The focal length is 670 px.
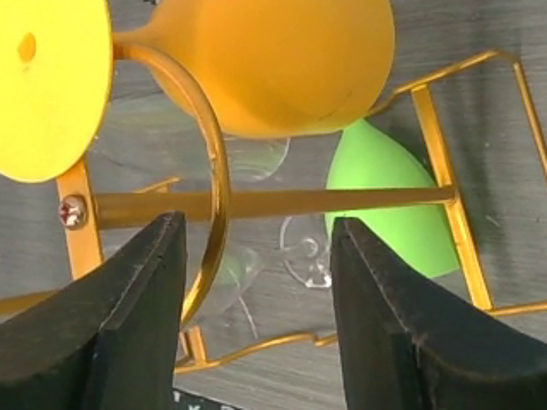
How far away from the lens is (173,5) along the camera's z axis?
0.759 ft

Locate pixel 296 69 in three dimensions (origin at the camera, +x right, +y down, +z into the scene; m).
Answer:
(0.008, -0.050, 0.244)

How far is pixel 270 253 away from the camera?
0.55 metres

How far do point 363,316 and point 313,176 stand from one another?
1.388 ft

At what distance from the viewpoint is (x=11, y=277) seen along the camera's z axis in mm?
744

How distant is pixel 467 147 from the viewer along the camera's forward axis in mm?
456

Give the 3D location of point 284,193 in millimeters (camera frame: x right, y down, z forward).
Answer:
(4, -5, 261)

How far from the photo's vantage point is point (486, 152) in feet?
1.48

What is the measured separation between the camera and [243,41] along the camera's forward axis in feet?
0.75

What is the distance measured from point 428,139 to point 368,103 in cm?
14.5

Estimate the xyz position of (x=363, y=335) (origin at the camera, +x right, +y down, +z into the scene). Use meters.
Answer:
(0.013, 0.019, 0.102)

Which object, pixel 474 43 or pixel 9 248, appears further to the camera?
pixel 9 248

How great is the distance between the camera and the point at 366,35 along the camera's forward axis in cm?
26.8

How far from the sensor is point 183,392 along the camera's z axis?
613 mm

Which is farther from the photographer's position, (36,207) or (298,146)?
(36,207)

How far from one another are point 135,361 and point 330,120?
19.5 centimetres

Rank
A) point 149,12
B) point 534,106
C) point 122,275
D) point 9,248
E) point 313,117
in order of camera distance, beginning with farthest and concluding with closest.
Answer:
point 9,248, point 149,12, point 534,106, point 313,117, point 122,275

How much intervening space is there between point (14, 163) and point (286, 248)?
0.36m

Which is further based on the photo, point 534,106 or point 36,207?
point 36,207

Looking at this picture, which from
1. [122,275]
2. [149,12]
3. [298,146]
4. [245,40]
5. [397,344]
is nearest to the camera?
[397,344]

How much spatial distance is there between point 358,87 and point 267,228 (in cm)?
28.7

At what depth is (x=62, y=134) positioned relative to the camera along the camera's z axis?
0.579ft

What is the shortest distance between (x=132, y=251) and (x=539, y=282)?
1.234ft
